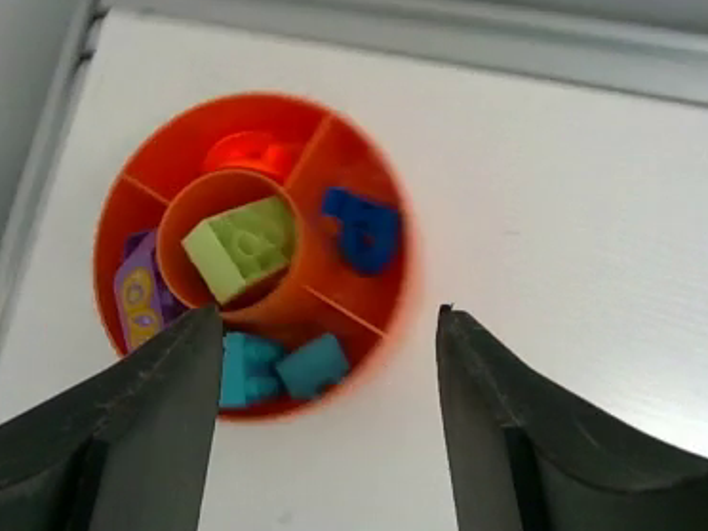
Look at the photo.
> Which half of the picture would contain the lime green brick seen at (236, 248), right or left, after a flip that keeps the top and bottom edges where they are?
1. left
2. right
2
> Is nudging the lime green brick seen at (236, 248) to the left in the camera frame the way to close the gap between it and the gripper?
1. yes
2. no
2
